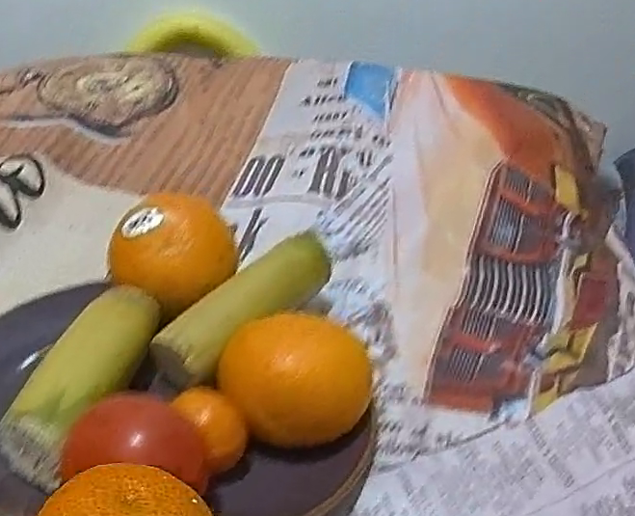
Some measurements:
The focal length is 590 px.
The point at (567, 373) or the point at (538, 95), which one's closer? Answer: The point at (567, 373).
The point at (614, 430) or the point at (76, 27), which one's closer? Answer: The point at (614, 430).
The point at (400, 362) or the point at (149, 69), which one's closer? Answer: The point at (400, 362).
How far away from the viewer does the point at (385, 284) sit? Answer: 34 centimeters.
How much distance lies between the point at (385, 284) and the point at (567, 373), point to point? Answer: 11 centimeters.
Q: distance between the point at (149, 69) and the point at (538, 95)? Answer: 39 centimeters.
